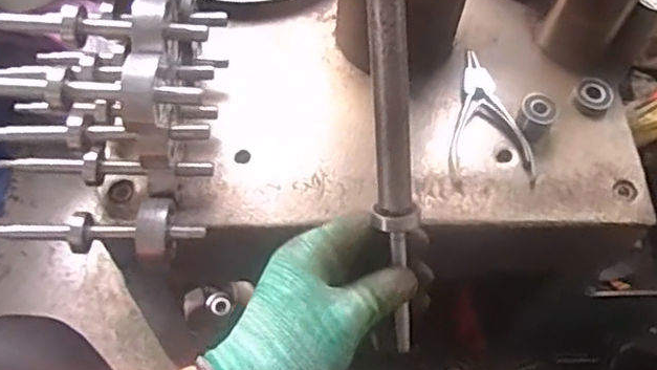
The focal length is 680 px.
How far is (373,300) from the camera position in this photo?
427 mm

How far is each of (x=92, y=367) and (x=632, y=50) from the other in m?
0.536

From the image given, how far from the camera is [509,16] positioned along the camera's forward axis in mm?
662

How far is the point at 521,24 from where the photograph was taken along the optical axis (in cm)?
66.2

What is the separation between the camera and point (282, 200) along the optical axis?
0.564 meters

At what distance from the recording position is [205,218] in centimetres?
55.3

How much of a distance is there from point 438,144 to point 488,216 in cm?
7.6

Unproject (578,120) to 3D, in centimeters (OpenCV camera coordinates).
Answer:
(22.6, -6.1, 60.9)

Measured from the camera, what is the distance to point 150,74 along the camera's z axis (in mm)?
427

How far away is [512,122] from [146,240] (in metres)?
0.321

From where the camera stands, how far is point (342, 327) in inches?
16.08

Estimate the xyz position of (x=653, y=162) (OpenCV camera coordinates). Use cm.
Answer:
(34.1, -2.6, 71.5)

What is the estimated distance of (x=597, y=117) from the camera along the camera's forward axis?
0.611 m

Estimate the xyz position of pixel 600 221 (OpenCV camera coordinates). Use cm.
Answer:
(22.5, 2.8, 56.7)

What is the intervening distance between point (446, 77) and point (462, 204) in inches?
5.05

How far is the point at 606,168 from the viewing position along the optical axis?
0.587m
